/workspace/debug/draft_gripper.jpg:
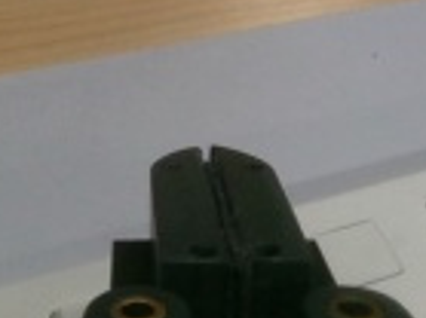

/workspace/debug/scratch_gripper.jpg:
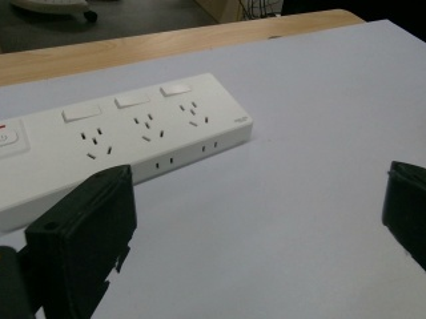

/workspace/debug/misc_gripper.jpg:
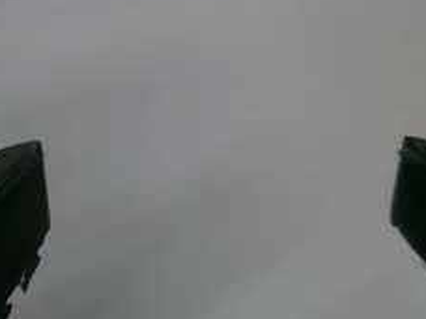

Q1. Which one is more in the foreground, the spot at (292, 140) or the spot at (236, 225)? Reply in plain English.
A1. The spot at (236, 225) sits closer.

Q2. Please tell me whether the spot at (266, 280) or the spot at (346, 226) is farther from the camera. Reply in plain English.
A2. Farther: the spot at (346, 226)

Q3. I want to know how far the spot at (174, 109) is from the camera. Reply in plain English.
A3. Somewhere near 7.5 inches.

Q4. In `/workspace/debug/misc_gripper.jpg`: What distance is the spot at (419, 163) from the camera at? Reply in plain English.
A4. Depth: 3.4 inches.

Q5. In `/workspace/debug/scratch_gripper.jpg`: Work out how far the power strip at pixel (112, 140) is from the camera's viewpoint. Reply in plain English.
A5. About 9.4 inches.

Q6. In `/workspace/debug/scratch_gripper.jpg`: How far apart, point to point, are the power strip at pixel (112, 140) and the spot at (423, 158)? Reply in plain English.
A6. Best guess: 12.6 inches.

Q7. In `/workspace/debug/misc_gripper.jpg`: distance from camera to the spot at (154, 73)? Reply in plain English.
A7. Its depth is about 7.9 inches.

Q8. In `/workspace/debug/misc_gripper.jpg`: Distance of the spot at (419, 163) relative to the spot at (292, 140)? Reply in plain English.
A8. Approximately 4.5 inches.

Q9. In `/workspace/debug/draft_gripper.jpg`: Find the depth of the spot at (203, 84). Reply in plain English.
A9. The depth is 8.1 inches.

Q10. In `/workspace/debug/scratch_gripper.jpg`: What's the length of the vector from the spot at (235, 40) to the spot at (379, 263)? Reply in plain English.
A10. About 15.1 inches apart.

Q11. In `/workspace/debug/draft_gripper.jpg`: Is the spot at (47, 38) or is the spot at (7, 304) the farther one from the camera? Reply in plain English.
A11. The spot at (47, 38) is further away.

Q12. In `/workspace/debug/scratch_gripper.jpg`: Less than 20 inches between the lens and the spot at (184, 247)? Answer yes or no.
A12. Yes

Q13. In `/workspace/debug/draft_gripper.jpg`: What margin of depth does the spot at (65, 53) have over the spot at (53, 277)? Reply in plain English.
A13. 4.1 inches farther.

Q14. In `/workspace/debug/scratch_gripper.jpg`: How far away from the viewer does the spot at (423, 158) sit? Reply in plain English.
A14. Its depth is about 12.0 inches.

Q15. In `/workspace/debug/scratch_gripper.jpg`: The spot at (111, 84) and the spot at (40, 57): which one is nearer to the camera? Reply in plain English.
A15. It looks like the spot at (111, 84) is nearer.

